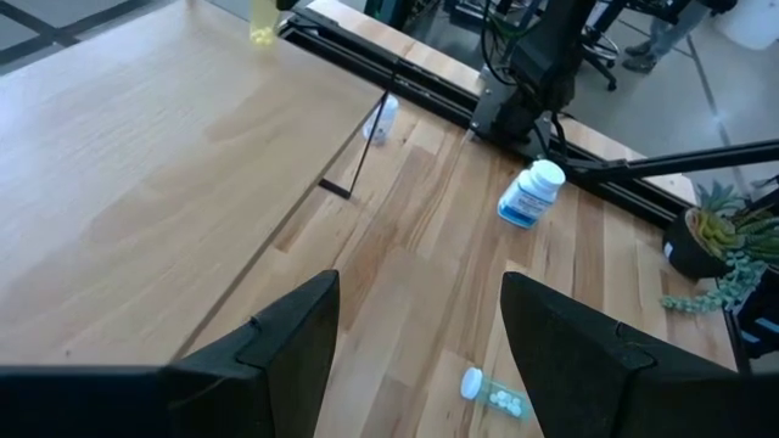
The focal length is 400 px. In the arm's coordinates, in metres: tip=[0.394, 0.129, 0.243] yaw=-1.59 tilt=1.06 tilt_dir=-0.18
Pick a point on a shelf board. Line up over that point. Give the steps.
Shelf board: at (134, 158)
Where the gripper would land: (350, 399)
Error right in the picture ~ -0.142 m
Error up in the picture ~ 0.122 m
Picture right, in the arm's axes = (cos(yaw), sin(yaw)) = (cos(-1.59), sin(-1.59)) = (-0.019, -1.000)
Picture up, in the arm's axes = (-sin(yaw), cos(yaw)) = (1.000, -0.019)
Move = error right * picture right + error up * picture up = -0.142 * (-0.019, -1.000) + 0.122 * (1.000, -0.019) = (0.125, 0.140) m
Goal = tip + move = (0.394, 0.129) + (0.125, 0.140) = (0.519, 0.269) m
Distance to move = sqrt(0.125**2 + 0.140**2) = 0.188 m
Lined up before moving (within 0.02 m)? 0.188 >= 0.02, so no
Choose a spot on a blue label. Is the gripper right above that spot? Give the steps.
Blue label: at (531, 198)
Where the gripper would land: (350, 399)
Error right in the picture ~ 0.222 m
Error up in the picture ~ 0.271 m
Picture right, in the arm's axes = (cos(yaw), sin(yaw)) = (cos(-1.59), sin(-1.59)) = (-0.019, -1.000)
Picture up, in the arm's axes = (-sin(yaw), cos(yaw)) = (1.000, -0.019)
Move = error right * picture right + error up * picture up = 0.222 * (-0.019, -1.000) + 0.271 * (1.000, -0.019) = (0.267, -0.227) m
Goal = tip + move = (0.394, 0.129) + (0.267, -0.227) = (0.661, -0.098) m
Distance to move = sqrt(0.267**2 + (-0.227)**2) = 0.350 m
Lined up (within 0.02 m)? 0.350 >= 0.02, so no
